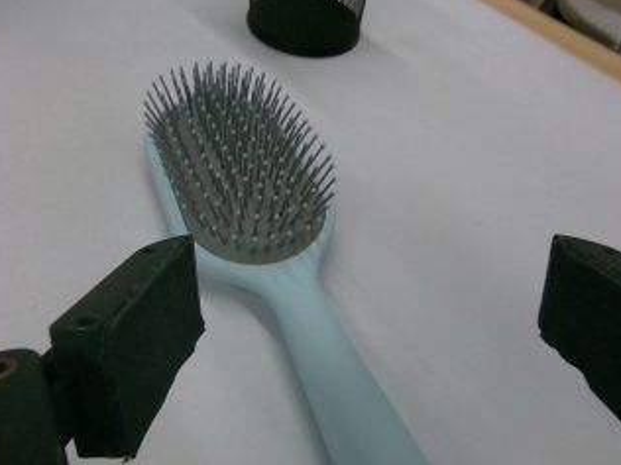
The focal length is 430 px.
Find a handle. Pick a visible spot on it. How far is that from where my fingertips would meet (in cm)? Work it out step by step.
Where the fingertips would meet: at (364, 261), depth: about 11.2 cm
Handle: at (368, 440), depth: about 14.7 cm
Ahead = object depth - fingertip depth = 14.7 - 11.2 = 3.5 cm
Right of the fingertips: about 0.4 cm
Down from the fingertips: about 6.5 cm
Total distance = sqrt(ahead^2 + right^2 + down^2) = sqrt(3.5^2 + 0.4^2 + 6.5^2) = 7.4 cm
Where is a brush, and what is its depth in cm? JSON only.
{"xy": [238, 159], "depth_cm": 18.8}
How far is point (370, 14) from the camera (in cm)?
34.0
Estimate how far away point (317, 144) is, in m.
0.244
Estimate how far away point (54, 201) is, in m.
0.194
